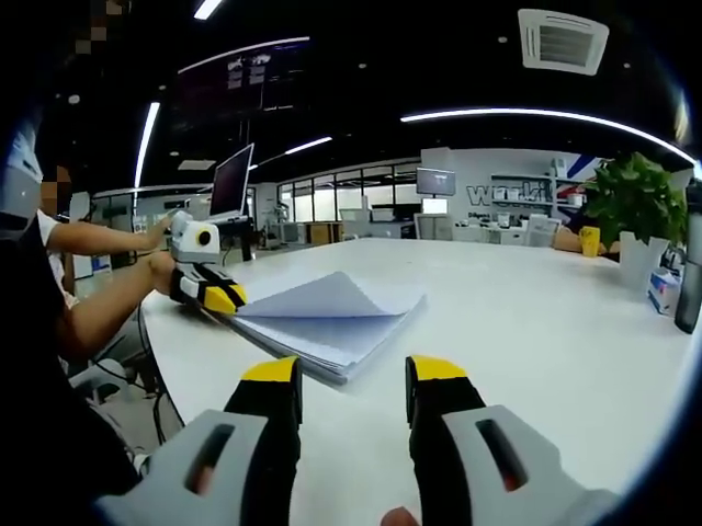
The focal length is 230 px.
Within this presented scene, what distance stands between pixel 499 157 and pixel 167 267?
5.615m

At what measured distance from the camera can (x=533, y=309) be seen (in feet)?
0.853

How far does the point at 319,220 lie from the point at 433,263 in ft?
17.090

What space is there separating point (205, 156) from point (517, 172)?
7112mm

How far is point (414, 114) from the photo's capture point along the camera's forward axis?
122.15 inches

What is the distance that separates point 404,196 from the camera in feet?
17.537

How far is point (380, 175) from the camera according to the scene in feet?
17.557

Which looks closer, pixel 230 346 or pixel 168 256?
pixel 230 346

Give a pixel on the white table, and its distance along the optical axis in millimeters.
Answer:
(527, 318), 241 millimeters

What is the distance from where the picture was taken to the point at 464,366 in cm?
17.5

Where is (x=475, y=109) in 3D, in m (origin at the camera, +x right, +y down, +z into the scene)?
(1.870, -2.289, 2.578)

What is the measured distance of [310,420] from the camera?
0.420ft

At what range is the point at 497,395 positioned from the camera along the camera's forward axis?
0.129m

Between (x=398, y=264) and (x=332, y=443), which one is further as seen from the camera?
(x=398, y=264)

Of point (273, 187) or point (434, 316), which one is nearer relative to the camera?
point (434, 316)

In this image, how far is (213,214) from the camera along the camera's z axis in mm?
782

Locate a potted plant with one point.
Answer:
(631, 197)

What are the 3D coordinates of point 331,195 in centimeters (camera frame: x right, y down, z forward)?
(-49.4, -156.9, 548.0)

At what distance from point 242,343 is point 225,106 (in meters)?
0.824
